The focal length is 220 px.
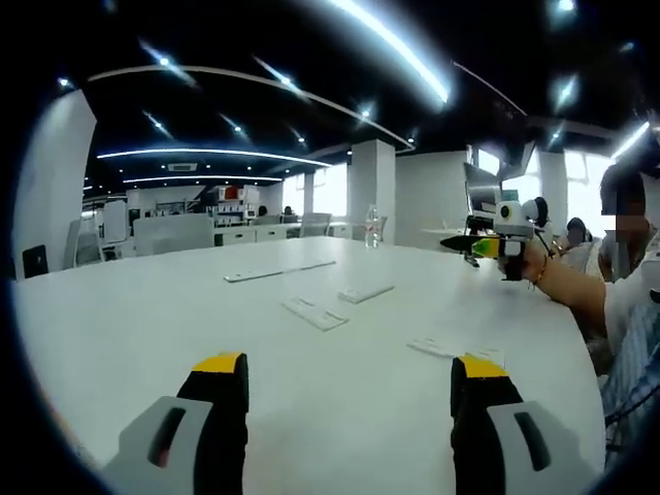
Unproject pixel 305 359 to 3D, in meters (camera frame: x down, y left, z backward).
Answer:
(0.100, 0.037, -0.190)

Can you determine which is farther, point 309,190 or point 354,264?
point 309,190

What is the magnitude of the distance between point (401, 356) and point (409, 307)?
0.408ft

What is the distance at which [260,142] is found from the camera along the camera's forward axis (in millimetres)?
4235

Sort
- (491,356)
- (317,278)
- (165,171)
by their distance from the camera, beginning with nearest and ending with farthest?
(491,356) < (317,278) < (165,171)

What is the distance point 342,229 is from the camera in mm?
3476

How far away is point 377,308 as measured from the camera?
311mm

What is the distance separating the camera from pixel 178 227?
0.880m

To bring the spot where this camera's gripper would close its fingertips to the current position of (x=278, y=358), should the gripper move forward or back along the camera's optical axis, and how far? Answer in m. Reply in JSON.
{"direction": "forward", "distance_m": 0.063}

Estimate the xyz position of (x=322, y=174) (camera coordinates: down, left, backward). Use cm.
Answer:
(-226.7, 62.9, -587.7)

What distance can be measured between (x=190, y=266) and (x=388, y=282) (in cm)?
53.0

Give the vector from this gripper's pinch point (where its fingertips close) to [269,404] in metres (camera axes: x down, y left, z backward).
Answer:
(0.061, 0.053, -0.003)

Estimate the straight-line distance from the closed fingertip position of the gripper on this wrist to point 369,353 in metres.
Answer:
0.096

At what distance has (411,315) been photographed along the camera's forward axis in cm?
28.8

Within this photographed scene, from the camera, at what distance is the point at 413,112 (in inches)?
116.49

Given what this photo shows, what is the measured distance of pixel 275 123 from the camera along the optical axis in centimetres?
342.4

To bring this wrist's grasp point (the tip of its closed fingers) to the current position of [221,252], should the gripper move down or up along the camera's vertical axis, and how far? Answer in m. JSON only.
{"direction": "up", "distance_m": 0.061}

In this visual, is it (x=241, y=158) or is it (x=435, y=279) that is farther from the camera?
(x=241, y=158)

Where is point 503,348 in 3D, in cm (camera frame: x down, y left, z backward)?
(10.6, -18.1, -18.1)

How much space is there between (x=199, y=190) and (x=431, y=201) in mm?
6609

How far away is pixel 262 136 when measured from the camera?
3.941 metres

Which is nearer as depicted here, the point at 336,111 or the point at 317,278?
the point at 317,278

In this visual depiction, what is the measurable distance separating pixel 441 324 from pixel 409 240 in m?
5.008

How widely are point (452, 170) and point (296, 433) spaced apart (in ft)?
16.976

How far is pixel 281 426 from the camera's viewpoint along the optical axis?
0.108 metres

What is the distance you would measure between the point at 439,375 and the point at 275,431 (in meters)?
0.142

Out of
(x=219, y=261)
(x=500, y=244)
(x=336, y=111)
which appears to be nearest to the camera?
(x=500, y=244)
